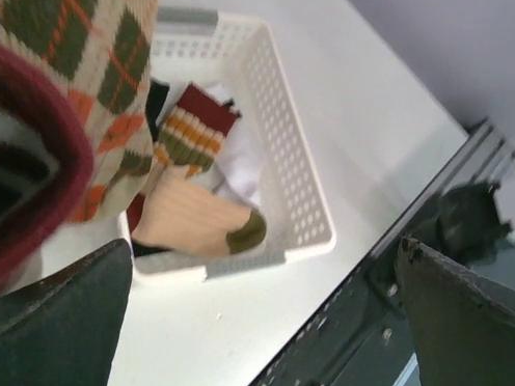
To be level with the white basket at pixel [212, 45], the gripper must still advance 40.4 cm.
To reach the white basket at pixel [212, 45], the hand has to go left.
